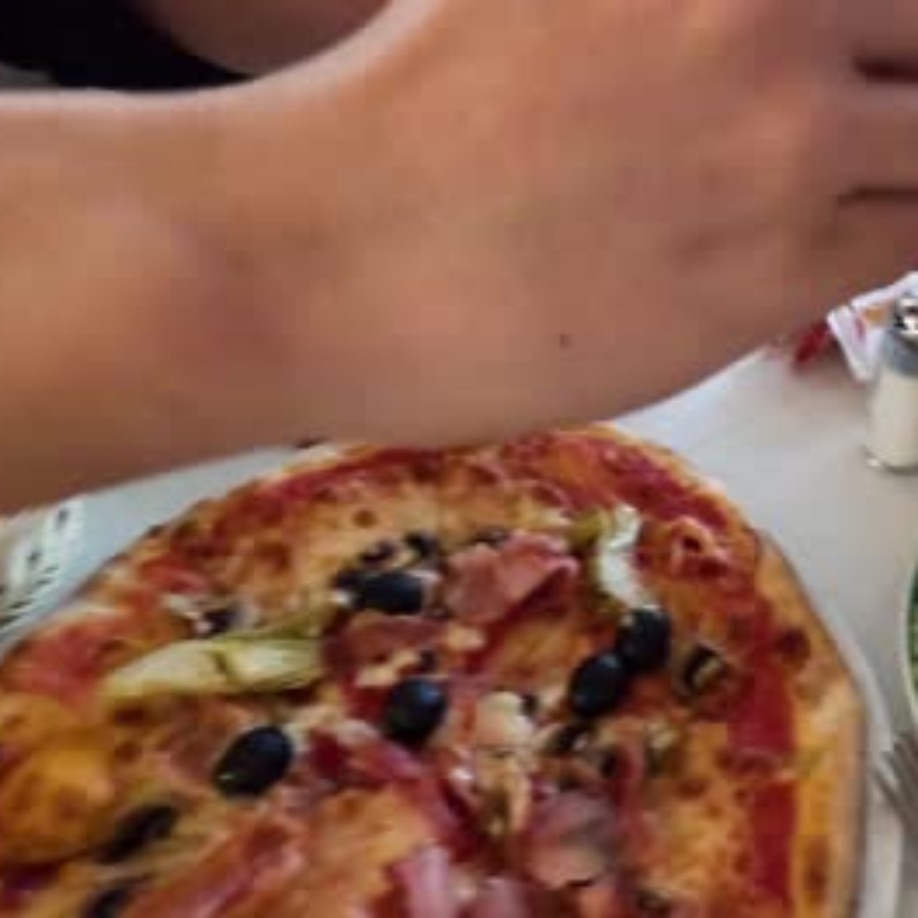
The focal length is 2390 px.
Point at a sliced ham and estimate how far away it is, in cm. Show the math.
Location: (505, 575)
Edge pixels: (446, 603), (568, 547)
Size in the image = √((568 − 446)² + (603 − 547)²) = 134 px
Actual size ≈ 5.3 cm
Depth = focal length × actual size / size in the image = 2390 × 5.3 / 134 = 94.5 cm
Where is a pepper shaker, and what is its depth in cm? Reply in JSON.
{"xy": [905, 387], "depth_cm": 103.4}
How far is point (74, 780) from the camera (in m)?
0.859
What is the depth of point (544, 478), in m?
0.999
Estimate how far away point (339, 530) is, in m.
0.969
